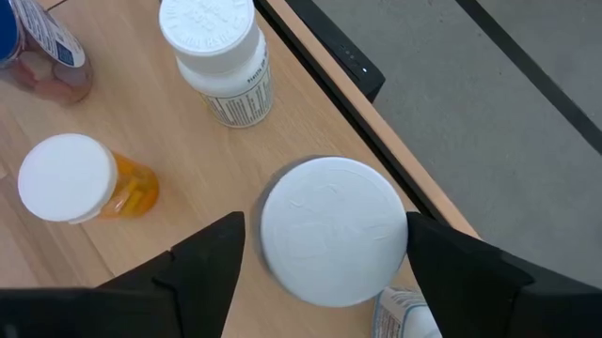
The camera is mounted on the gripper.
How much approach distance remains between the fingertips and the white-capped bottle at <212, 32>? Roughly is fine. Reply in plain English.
For the fingertips to be even with the white-capped bottle at <212, 32>, the arm must advance 2 inches.
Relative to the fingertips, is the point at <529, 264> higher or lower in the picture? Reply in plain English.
In the picture, the point at <529, 264> appears lower than the fingertips.
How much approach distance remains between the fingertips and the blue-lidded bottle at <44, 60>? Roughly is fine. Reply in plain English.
For the fingertips to be even with the blue-lidded bottle at <44, 60>, the arm must advance 4 inches.
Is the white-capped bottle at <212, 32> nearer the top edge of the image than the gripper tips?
Yes.
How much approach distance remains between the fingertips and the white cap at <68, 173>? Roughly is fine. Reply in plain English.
For the fingertips to be even with the white cap at <68, 173>, the arm must advance 2 inches.
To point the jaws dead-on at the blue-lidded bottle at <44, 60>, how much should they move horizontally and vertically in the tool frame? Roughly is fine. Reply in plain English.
To center the blue-lidded bottle at <44, 60> on the tool axis, the gripper moves 6 inches to the left and 2 inches up.
